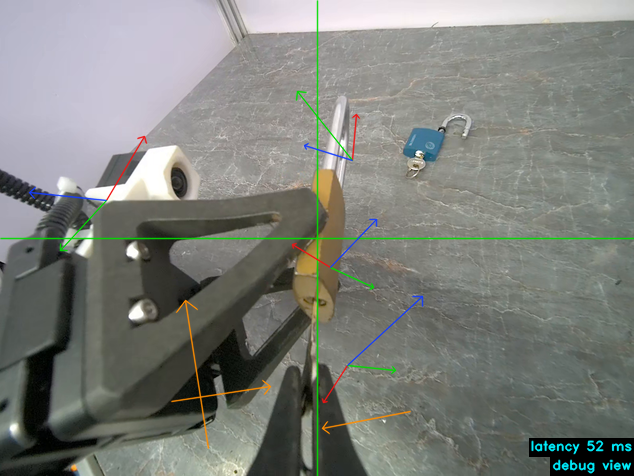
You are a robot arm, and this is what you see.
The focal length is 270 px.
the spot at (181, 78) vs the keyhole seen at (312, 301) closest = The keyhole seen at (312, 301).
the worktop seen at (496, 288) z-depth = 23.8 cm.
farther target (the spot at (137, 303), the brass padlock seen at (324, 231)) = The brass padlock seen at (324, 231).
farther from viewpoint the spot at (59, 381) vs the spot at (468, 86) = The spot at (468, 86).
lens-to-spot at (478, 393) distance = 20.8 cm.
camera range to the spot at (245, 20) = 67.3 cm.
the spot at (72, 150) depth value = 49.9 cm.
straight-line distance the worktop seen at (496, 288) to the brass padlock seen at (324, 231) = 20.7 cm.
